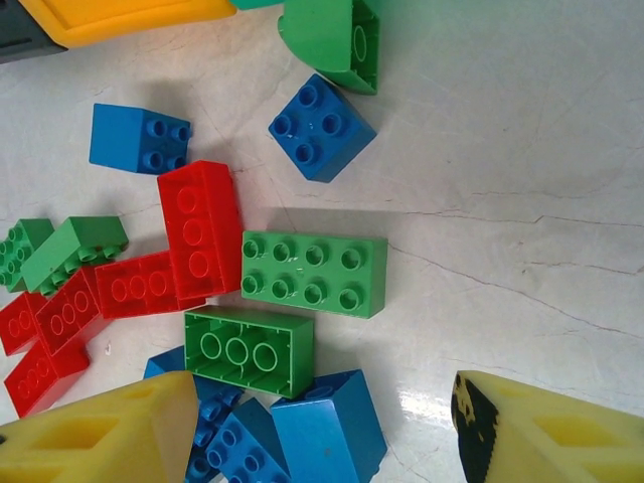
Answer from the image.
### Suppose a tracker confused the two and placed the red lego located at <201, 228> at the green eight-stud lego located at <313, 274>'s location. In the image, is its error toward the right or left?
right

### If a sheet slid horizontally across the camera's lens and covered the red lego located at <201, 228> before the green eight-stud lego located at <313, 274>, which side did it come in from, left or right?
left

